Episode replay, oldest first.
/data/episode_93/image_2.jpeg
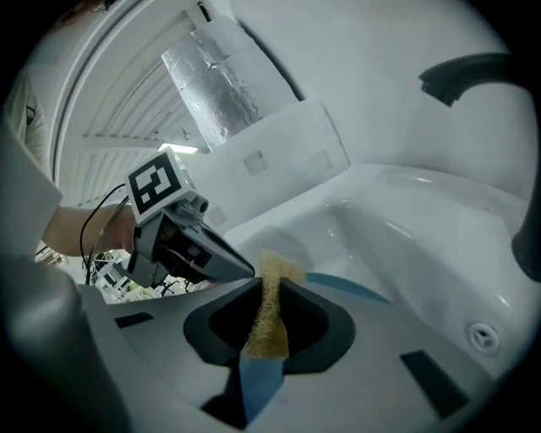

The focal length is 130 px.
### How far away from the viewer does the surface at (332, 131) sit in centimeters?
31

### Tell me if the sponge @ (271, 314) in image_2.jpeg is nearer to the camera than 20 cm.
Yes

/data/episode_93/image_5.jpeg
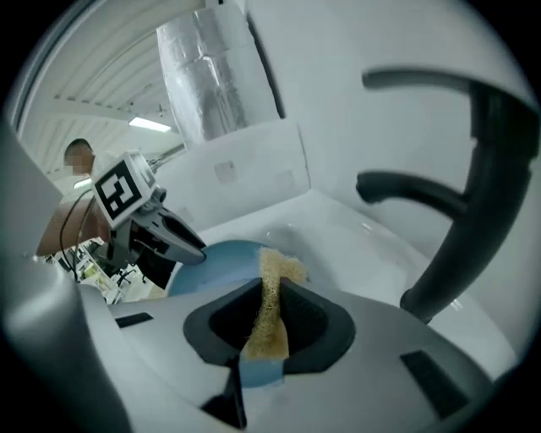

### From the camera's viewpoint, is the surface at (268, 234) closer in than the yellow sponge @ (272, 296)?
No

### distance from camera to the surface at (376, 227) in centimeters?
18

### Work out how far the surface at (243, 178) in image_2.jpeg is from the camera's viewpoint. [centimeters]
36

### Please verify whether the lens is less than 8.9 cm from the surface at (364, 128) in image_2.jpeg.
No

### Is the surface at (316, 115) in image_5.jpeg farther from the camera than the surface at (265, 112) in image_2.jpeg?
No

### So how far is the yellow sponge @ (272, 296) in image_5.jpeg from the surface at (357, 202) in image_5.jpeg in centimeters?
25

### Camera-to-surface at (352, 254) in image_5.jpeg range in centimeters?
17

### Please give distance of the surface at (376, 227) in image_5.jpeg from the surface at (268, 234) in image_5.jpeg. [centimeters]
22

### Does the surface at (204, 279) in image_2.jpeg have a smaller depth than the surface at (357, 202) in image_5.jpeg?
Yes

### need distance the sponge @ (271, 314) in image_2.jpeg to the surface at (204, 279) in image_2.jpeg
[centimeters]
9

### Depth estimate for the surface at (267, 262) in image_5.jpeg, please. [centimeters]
12

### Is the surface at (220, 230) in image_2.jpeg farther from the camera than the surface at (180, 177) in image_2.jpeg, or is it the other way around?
surface at (220, 230) in image_2.jpeg

